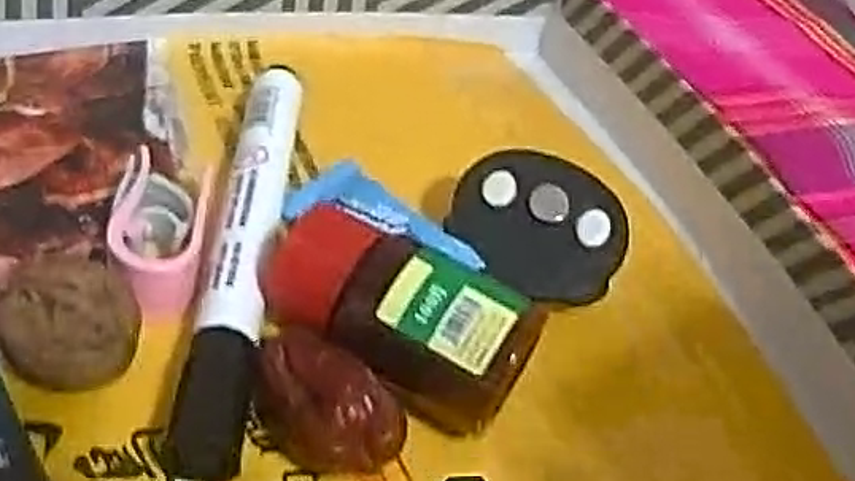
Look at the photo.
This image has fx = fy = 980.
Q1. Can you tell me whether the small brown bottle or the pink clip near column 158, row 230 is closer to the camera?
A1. small brown bottle

